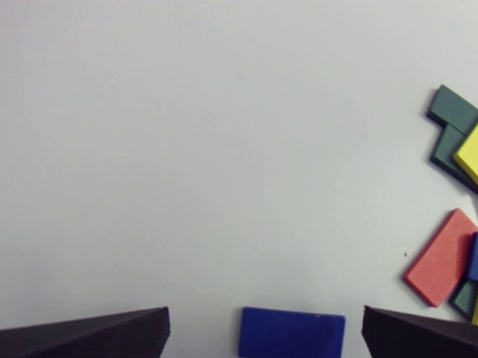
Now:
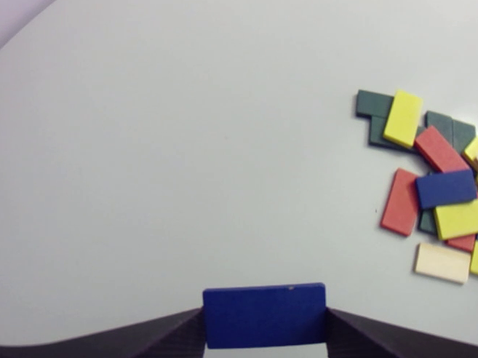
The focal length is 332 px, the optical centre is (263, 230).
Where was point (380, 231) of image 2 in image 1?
[401, 286]
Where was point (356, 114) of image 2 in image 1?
[428, 114]
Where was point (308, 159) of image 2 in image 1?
[342, 147]
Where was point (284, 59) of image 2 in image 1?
[358, 13]
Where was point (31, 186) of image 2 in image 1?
[10, 72]
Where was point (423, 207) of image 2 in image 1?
[470, 276]
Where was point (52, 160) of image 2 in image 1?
[41, 48]
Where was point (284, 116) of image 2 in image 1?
[331, 79]
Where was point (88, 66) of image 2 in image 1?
out of view
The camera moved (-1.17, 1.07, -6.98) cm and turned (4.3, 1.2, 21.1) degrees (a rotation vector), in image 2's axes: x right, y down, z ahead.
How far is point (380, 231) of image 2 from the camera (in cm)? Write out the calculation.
Same point in image 1: (401, 286)
Lens distortion: too large to triangulate
Estimated depth ≈ 20.4 cm
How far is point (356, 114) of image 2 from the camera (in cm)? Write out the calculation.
Same point in image 1: (428, 114)
Lens distortion: too large to triangulate
Estimated depth ≈ 21.8 cm
